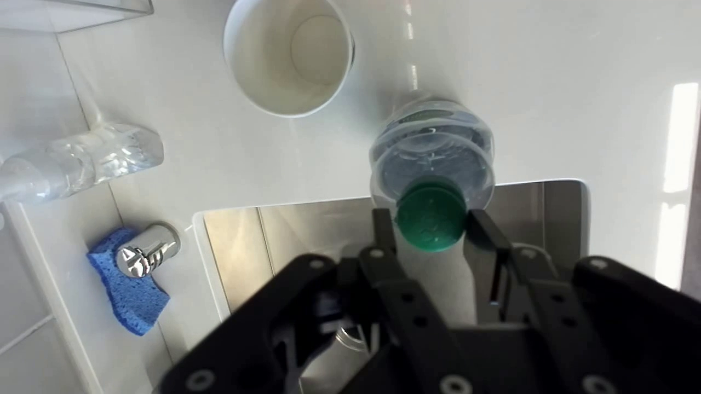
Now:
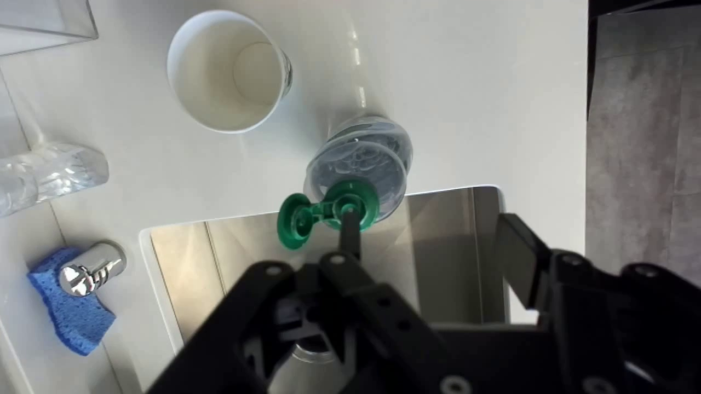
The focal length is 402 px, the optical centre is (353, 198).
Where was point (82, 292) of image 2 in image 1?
[138, 273]
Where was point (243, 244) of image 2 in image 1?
[294, 229]
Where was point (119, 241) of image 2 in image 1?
[173, 223]
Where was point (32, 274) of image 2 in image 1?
[91, 255]
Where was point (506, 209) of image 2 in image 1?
[591, 206]
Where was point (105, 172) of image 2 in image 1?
[161, 153]
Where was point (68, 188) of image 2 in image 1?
[125, 169]
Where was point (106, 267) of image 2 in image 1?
[161, 249]
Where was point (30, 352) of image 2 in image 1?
[90, 329]
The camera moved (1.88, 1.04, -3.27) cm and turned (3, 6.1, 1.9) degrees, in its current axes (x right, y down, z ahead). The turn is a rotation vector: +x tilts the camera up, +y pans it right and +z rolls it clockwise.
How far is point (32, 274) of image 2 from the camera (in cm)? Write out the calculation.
In image 1: (91, 255)
Lens distortion: small
Without the rotation = (91, 255) rotated by (-3, -6.1, -1.9) degrees = (25, 292)
Shift in y = 292 - 274 = 18 px
Pixels from centre = 292 - 198 = 94 px
Depth = (focal length × move down - pixels from centre × move ahead) / shift = (402 × 1.04 - 94 × (-3.27)) / 18 = (418.08 - (-307.38)) / 18 = 725.46 / 18 = 40.3 cm
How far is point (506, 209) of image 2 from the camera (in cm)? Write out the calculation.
In image 1: (591, 206)
Lens distortion: small
Without the rotation = (591, 206) rotated by (-3, -6.1, -1.9) degrees = (537, 219)
Shift in x = 537 - 506 = 31 px
Pixels from centre = 537 - 353 = 184 px
Depth = (focal length × move right - pixels from centre × move ahead) / shift = (402 × 1.88 - 184 × (-3.27)) / 31 = (755.76 - (-601.68)) / 31 = 1357.44 / 31 = 43.8 cm
